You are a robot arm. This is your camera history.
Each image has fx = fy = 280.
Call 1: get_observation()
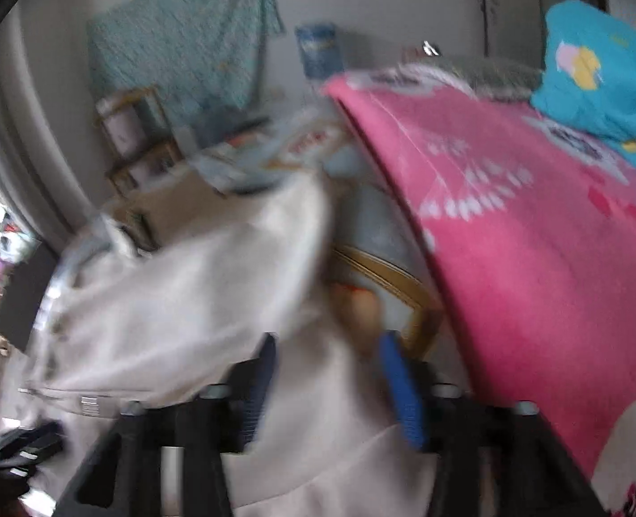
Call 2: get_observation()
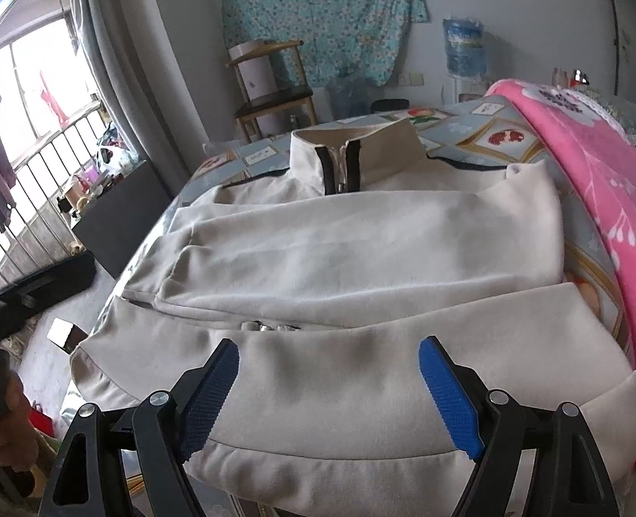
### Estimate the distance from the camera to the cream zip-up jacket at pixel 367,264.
About 22.1 cm from the camera.

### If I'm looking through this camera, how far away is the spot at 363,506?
9.5 cm or so.

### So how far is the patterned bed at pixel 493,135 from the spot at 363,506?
The distance is about 47.1 cm.

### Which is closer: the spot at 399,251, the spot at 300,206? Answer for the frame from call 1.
the spot at 399,251

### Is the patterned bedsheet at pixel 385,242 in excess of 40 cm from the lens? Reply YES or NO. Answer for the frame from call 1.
NO

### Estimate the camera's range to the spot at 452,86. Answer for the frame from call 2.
Approximately 132.3 cm.

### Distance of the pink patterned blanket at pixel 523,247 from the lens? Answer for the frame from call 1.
It's roughly 17.8 cm from the lens.

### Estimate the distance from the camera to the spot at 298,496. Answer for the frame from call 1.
Roughly 11.5 cm.

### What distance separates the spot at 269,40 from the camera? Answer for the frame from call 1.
It's 134.9 cm away.

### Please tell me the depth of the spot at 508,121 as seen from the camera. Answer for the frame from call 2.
Roughly 33.8 cm.

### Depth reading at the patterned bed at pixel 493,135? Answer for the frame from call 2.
I'd estimate 33.4 cm.

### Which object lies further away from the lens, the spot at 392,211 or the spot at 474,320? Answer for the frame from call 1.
The spot at 392,211 lies farther out.

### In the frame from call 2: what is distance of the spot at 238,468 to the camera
Depth: 12.4 cm.

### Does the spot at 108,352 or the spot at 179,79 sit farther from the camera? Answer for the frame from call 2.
My answer is the spot at 179,79.

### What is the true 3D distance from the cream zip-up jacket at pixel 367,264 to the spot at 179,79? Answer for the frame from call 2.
The distance is about 168.0 cm.

